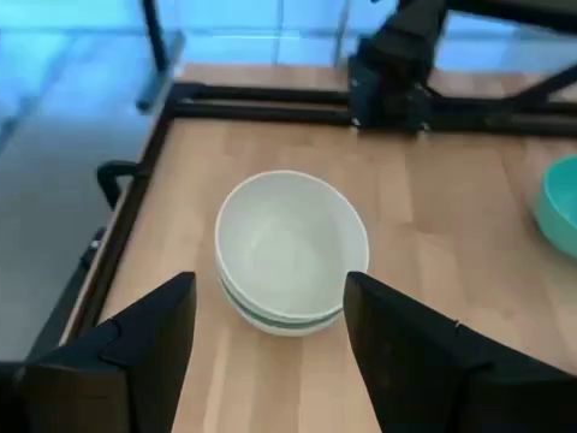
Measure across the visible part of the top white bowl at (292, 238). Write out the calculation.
Actual size ≈ 14.7 cm
Edge pixels: (215, 246), (367, 246)
Apparent size = 367 − 215 = 152 px
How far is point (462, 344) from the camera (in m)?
0.06
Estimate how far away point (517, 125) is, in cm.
60.9
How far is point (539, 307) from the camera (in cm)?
44.3
